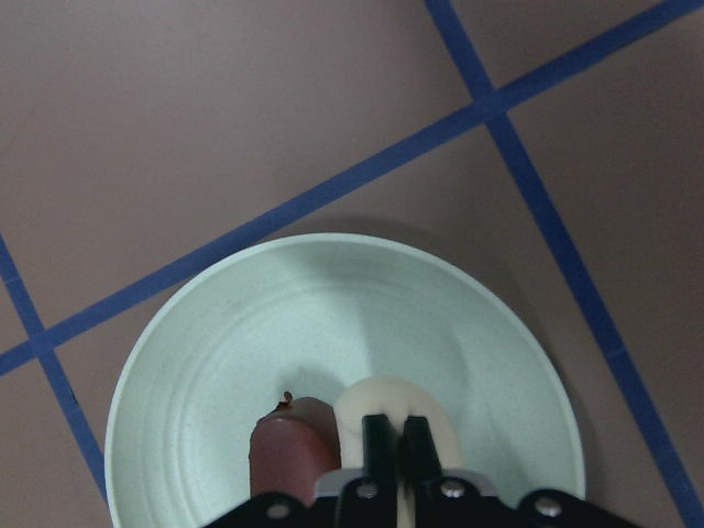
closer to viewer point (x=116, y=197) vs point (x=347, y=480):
point (x=347, y=480)
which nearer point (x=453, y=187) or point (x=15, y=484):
point (x=453, y=187)
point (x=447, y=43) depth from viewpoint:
8.6 inches
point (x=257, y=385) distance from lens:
9.1 inches
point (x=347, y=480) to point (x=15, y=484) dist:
8.7 inches
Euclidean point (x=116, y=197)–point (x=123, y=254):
1.1 inches
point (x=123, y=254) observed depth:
9.5 inches
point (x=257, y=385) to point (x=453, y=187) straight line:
4.9 inches
